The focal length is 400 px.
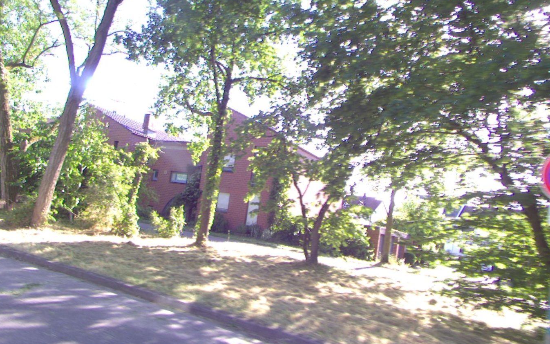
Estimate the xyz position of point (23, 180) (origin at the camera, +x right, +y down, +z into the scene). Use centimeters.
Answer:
(-1060, 36, 1675)

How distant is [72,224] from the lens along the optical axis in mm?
14787

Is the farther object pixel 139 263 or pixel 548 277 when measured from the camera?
pixel 139 263

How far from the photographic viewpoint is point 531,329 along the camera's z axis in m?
7.72

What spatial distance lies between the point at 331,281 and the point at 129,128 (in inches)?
1011

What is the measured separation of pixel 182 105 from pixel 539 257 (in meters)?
12.9

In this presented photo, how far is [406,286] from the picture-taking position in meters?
12.0

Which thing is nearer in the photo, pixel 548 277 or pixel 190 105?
pixel 548 277

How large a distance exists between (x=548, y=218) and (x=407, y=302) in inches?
136

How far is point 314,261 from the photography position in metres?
12.8

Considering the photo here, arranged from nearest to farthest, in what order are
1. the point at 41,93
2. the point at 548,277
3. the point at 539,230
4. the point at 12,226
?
the point at 548,277, the point at 539,230, the point at 12,226, the point at 41,93

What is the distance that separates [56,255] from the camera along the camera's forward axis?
324 inches

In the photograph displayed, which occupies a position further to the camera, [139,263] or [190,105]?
[190,105]

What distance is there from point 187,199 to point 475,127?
71.5ft

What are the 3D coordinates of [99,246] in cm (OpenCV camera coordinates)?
(-455, 185, 1026)

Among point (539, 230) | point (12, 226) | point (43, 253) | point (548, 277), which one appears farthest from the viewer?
point (12, 226)

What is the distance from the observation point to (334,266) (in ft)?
48.1

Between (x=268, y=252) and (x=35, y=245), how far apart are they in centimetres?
1029

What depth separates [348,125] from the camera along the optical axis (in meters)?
7.40

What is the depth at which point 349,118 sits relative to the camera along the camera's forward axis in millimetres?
7829

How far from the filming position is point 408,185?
37.5 ft

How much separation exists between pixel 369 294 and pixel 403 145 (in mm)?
3504

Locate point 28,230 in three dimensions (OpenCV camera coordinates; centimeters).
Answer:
(-676, 154, 1081)
